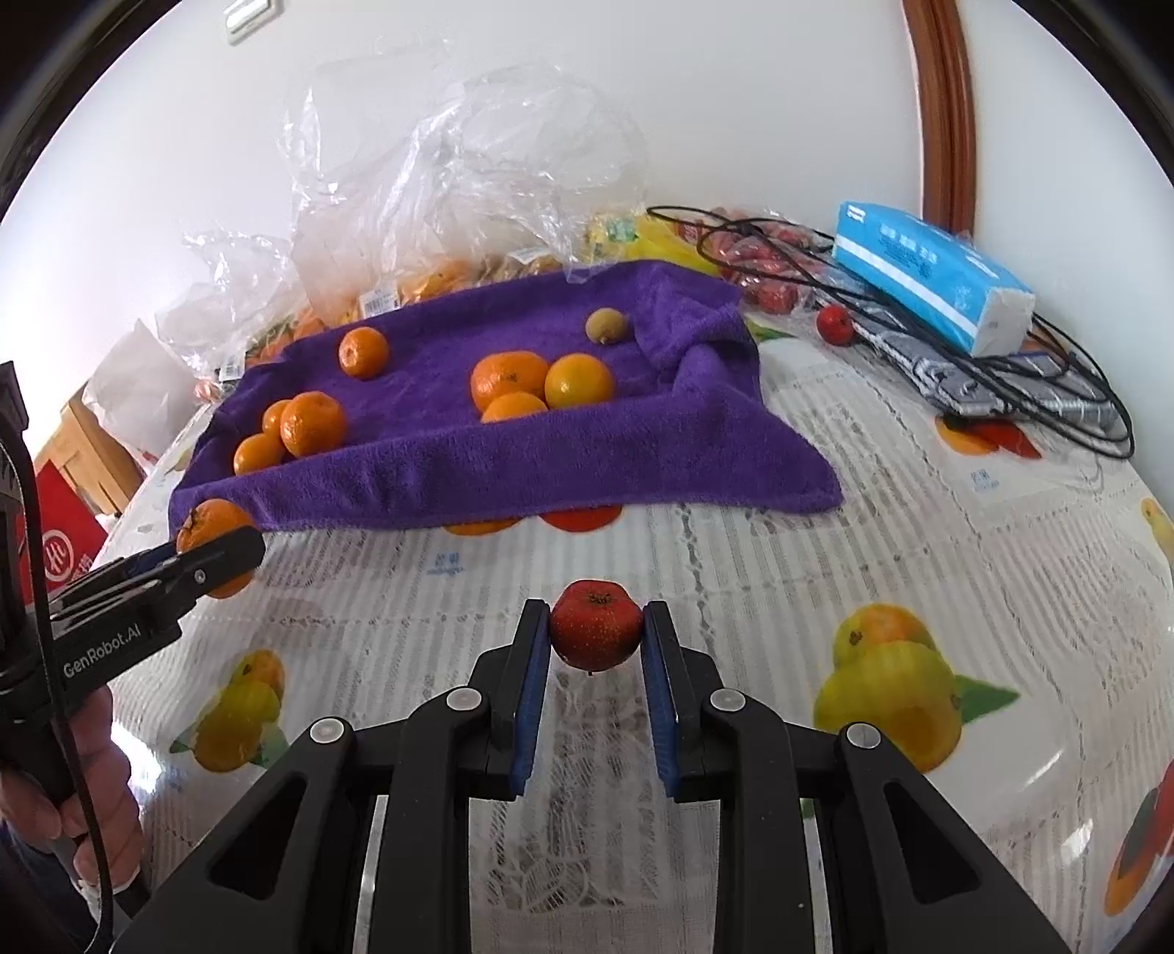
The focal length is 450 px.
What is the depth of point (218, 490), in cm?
18.4
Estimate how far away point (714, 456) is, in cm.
16.7
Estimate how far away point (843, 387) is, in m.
0.215
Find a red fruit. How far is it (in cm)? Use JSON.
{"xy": [596, 633], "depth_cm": 10.3}
